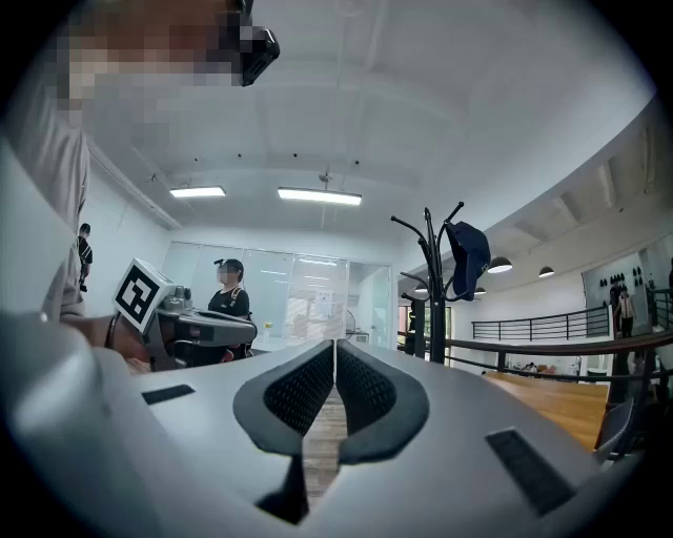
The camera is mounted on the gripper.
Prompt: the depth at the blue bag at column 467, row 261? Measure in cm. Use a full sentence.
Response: Looking through the camera, the blue bag at column 467, row 261 is about 40 centimetres away.

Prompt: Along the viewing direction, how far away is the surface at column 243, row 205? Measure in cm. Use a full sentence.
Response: The distance between the lens and the surface at column 243, row 205 is 324 centimetres.

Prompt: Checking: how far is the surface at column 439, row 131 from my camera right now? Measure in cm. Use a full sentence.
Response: The distance between the lens and the surface at column 439, row 131 is 168 centimetres.

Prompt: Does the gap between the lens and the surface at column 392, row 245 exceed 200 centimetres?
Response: Yes.

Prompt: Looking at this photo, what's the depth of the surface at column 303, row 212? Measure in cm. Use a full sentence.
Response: The camera's distance to the surface at column 303, row 212 comes out to 327 centimetres.

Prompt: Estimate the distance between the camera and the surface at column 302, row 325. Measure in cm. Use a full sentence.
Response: The depth of the surface at column 302, row 325 is 272 centimetres.

